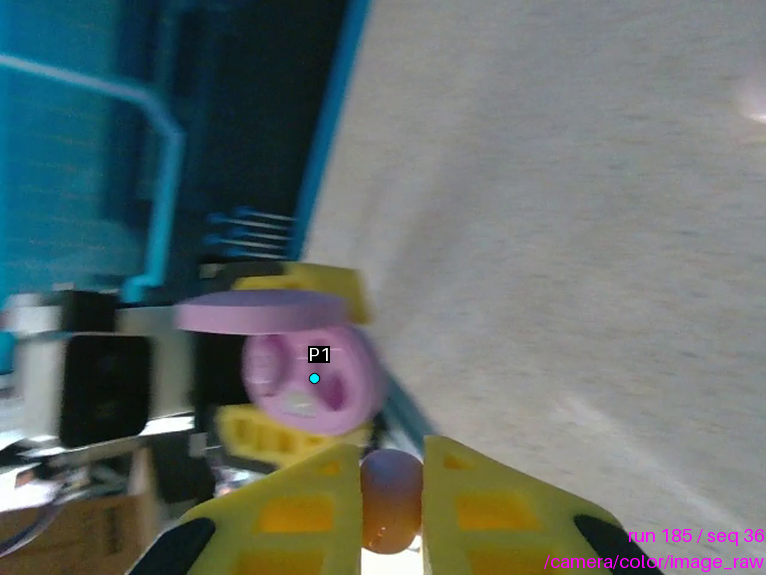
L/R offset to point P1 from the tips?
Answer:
left by 25 mm
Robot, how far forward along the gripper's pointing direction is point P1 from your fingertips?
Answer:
about 59 mm
